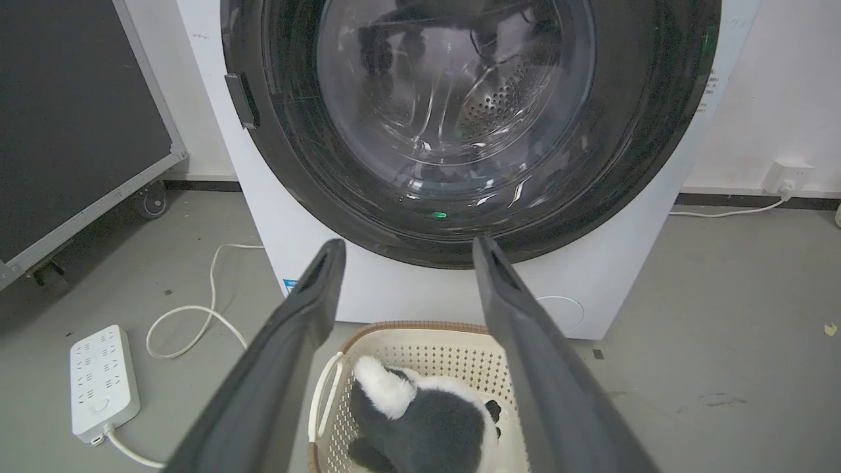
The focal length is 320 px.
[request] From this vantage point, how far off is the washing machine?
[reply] Depth: 16.8 in.
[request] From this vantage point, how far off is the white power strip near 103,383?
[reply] Depth: 22.1 in.
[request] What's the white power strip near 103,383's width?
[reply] Roughly 4.5 in.
